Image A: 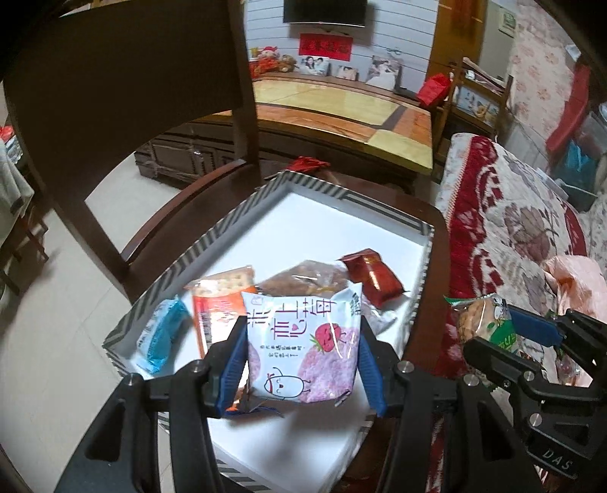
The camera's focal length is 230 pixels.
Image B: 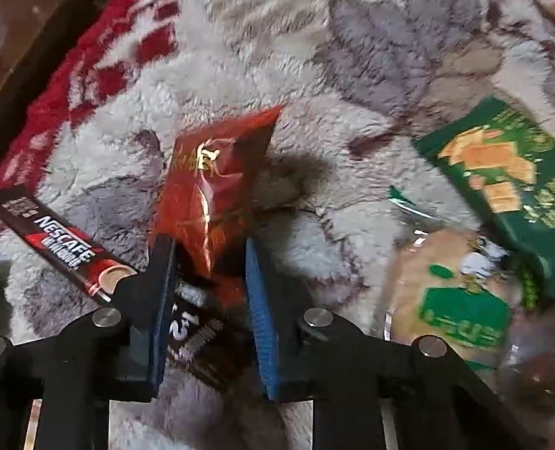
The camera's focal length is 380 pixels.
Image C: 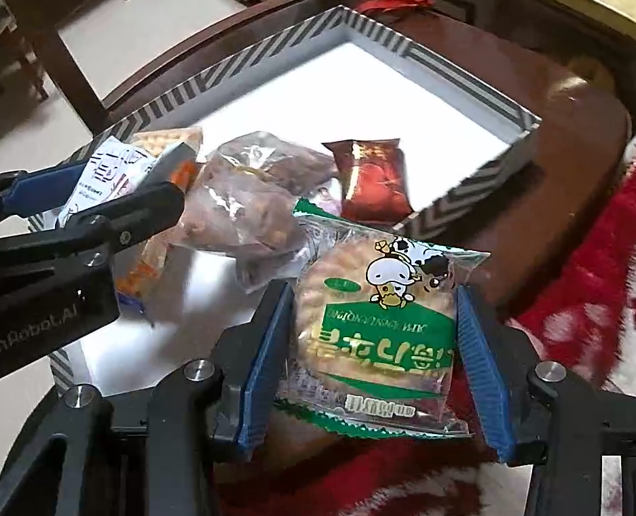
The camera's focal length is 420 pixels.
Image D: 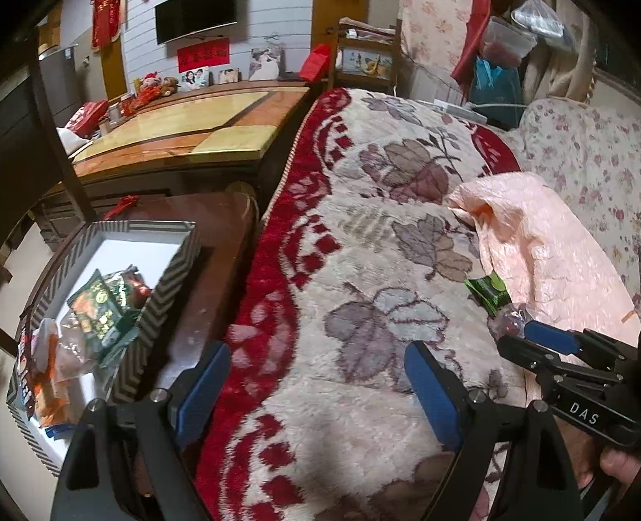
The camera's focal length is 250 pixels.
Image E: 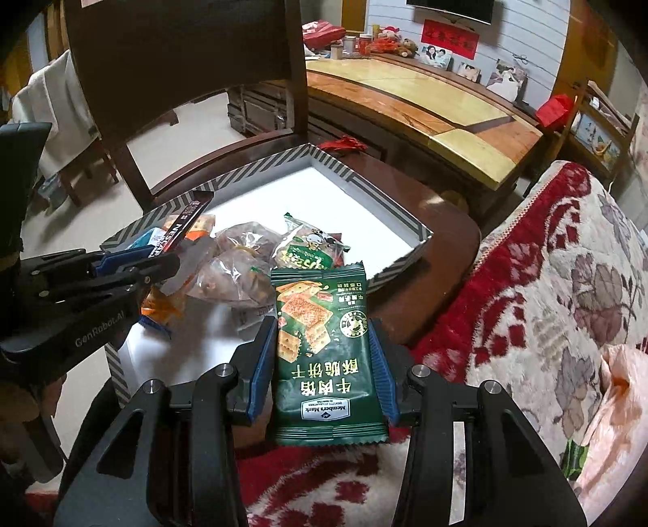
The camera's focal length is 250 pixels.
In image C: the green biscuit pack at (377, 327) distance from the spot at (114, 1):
222 cm
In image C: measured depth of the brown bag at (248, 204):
21 cm
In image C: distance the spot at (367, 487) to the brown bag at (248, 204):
16 cm
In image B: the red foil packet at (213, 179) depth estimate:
11 cm
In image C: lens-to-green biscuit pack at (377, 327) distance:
11 cm
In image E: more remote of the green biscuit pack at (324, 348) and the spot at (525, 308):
The spot at (525, 308)
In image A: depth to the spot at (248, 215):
29 cm
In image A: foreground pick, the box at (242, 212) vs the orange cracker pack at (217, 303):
The orange cracker pack
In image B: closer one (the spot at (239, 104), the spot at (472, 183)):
The spot at (472, 183)
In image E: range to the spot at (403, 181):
34 cm
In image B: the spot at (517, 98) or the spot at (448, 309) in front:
The spot at (448, 309)
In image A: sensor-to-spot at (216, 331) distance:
16 cm
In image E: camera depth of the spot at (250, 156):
39 cm
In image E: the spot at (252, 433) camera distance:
16 cm
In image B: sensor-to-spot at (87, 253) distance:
14 cm
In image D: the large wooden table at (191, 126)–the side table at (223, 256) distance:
58 cm
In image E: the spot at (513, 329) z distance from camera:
21 cm
